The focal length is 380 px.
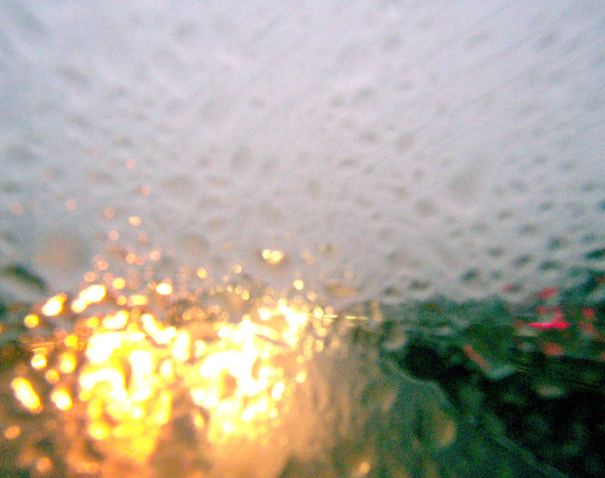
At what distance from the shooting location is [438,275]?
49.2 metres

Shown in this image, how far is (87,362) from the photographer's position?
1499 cm

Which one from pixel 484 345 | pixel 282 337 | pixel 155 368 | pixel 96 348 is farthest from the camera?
pixel 96 348

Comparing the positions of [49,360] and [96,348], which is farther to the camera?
[96,348]

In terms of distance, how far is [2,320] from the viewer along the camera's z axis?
252ft

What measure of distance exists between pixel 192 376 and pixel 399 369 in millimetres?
5781

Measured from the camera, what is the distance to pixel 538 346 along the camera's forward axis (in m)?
5.71

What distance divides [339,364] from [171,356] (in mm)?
8876

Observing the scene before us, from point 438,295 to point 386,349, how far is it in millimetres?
37174

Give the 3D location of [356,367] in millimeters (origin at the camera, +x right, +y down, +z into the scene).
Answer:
(1614, 3767, 10666)

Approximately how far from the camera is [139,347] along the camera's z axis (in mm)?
19657

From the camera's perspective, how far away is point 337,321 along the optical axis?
48437mm

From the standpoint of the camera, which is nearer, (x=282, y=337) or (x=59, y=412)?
(x=282, y=337)

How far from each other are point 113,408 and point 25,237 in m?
14.2

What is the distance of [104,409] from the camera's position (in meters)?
6.81

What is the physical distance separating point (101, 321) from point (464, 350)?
274 ft

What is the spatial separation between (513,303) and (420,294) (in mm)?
14609

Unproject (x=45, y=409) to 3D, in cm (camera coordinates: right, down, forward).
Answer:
(-492, 326, 695)

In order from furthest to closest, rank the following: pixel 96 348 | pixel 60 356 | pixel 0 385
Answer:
pixel 96 348 → pixel 60 356 → pixel 0 385

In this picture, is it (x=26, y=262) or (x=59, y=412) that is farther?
(x=26, y=262)

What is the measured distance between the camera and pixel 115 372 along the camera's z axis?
1163 centimetres

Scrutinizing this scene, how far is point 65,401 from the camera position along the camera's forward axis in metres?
7.69

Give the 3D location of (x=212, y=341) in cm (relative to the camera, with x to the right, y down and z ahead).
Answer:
(-598, 692, 2513)
